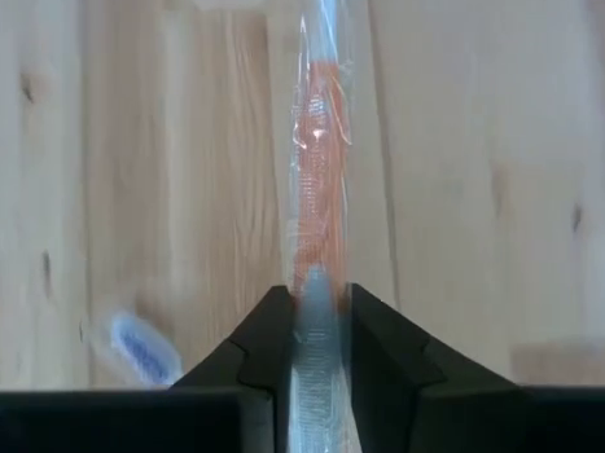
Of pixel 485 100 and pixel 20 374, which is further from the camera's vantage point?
pixel 485 100

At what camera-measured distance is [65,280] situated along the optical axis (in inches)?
6.36

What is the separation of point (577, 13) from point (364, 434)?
0.199 meters

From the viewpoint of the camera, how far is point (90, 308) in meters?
0.161

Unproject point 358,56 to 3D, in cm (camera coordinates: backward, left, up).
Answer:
(-17.8, -2.3, 7.2)

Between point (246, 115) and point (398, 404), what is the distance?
0.135 metres

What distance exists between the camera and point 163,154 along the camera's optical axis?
6.66 inches

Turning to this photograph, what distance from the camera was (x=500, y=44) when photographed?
0.182 meters

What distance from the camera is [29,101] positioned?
0.552ft

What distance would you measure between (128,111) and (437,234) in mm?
136

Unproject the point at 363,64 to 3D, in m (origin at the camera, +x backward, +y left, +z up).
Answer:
(-0.178, -0.025, 0.068)

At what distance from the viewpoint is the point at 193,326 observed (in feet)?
0.533

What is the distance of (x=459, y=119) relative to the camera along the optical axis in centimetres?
17.8

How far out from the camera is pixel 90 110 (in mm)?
169

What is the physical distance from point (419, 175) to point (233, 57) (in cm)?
9.1

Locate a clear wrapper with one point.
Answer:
(315,159)

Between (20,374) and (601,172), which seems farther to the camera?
(601,172)
